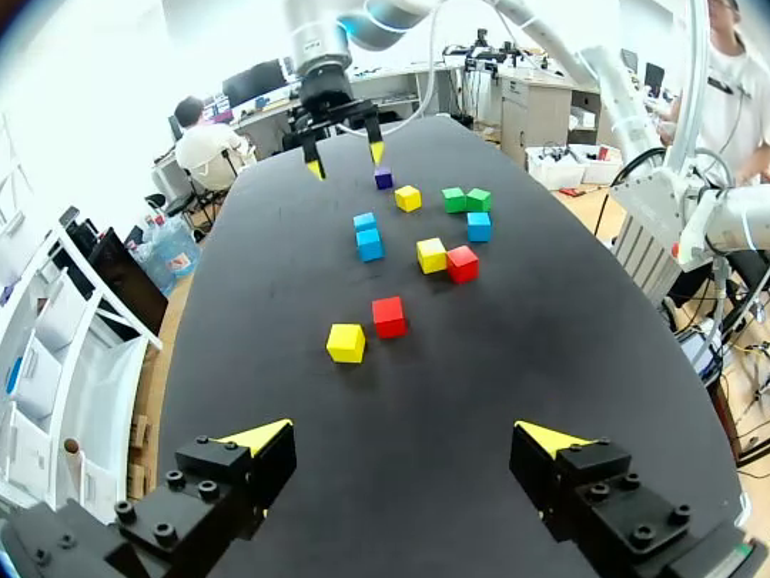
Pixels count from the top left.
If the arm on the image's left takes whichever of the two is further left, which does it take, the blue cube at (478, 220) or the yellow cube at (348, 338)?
the yellow cube

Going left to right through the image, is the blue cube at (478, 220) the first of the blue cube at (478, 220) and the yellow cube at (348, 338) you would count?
no

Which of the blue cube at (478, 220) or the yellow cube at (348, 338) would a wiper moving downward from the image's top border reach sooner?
the blue cube

